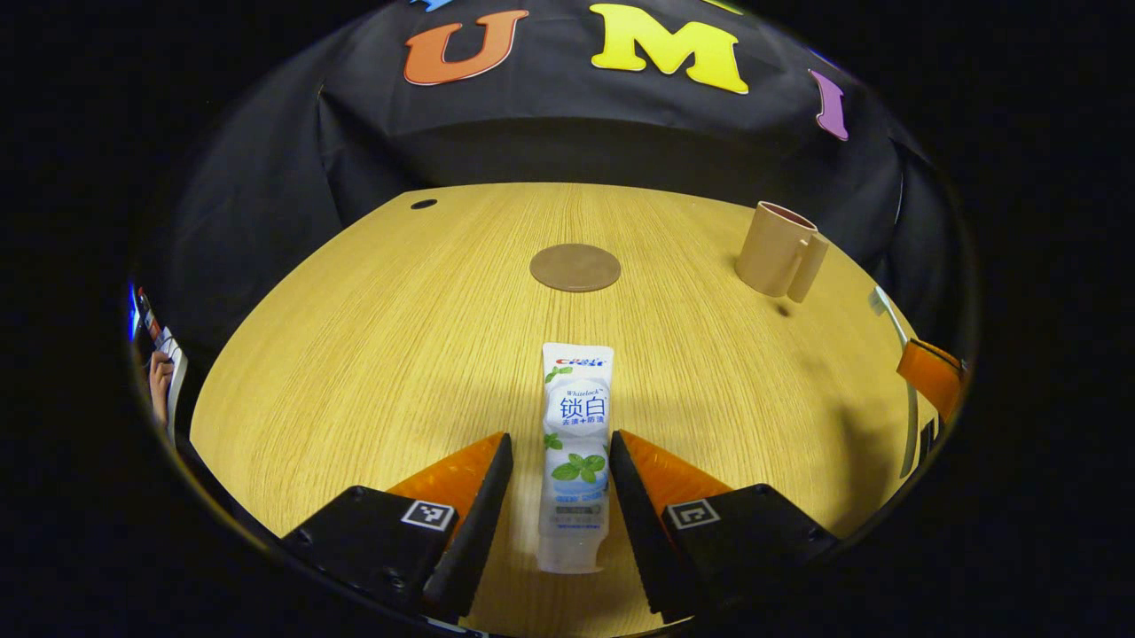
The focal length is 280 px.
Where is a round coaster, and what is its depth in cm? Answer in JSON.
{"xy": [573, 267], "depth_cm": 25.9}
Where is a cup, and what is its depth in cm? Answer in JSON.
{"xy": [786, 246], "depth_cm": 20.0}
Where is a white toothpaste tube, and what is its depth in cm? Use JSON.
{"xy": [577, 364], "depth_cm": 16.9}
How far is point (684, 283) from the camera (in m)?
0.25
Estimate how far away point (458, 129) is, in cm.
39.8
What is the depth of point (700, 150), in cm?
42.1
